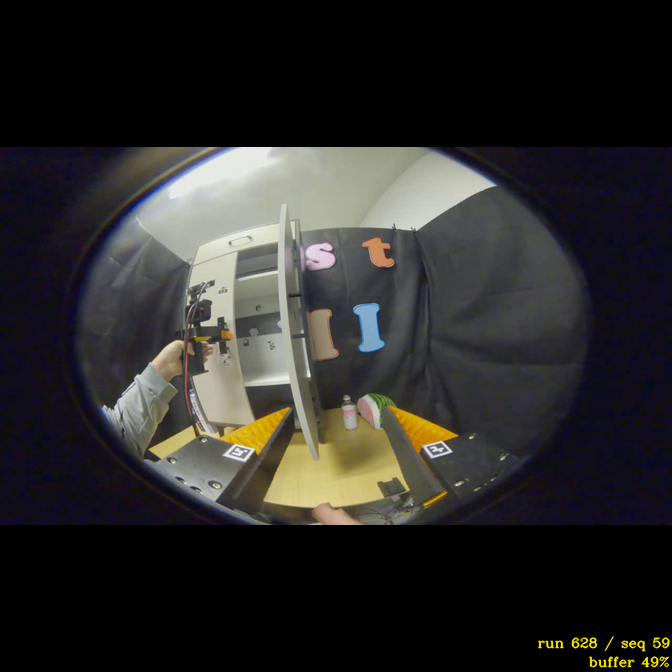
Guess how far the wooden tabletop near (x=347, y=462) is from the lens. 45.1 centimeters
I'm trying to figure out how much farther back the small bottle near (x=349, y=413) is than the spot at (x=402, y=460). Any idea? 63.0 centimeters
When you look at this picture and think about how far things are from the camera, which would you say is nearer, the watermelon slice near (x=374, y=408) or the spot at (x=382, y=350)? the watermelon slice near (x=374, y=408)
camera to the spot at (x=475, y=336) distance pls 65.7 centimeters
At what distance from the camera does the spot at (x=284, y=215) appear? 32.7 centimeters
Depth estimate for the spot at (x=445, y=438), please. 7.8 centimeters
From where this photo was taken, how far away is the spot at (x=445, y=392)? 92.1 centimeters
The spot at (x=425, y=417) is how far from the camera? 104.5 centimeters
